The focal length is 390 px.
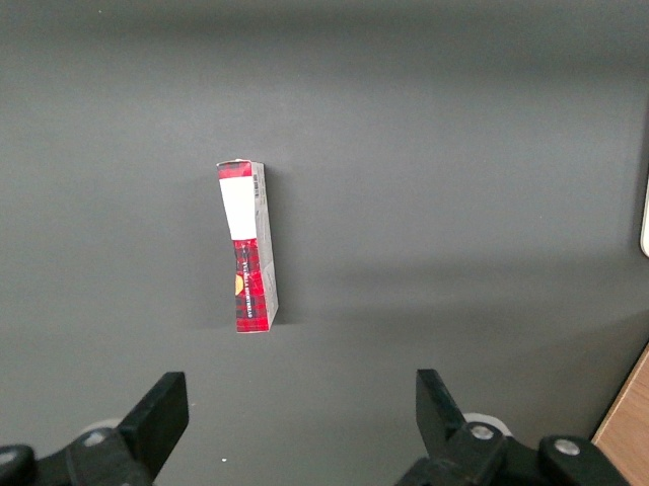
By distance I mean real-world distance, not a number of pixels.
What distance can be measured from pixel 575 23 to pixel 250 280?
0.51 meters

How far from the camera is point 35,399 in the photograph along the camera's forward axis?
0.58 metres

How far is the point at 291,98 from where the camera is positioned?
0.49 metres

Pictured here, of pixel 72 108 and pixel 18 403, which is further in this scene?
pixel 18 403

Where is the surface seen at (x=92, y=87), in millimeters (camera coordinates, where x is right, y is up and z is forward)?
(-295, 202, 491)

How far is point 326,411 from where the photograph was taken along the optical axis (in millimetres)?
589

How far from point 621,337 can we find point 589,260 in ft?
0.43

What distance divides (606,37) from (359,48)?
0.995 feet

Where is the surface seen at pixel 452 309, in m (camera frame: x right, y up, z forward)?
(0.177, -0.086, 0.554)

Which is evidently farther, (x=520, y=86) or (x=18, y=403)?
(x=18, y=403)

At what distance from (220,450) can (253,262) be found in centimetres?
32.5

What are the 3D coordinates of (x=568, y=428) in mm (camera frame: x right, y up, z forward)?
(384, -288, 623)

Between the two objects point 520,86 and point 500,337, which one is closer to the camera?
point 520,86

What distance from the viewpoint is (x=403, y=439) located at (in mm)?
604

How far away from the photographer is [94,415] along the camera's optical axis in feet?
2.01

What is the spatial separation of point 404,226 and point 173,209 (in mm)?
309

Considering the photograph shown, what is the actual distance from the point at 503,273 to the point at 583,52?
0.963ft

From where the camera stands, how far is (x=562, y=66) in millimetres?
486

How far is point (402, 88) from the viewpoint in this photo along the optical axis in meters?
0.49

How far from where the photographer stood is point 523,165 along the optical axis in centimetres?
51.1

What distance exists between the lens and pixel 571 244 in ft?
1.75
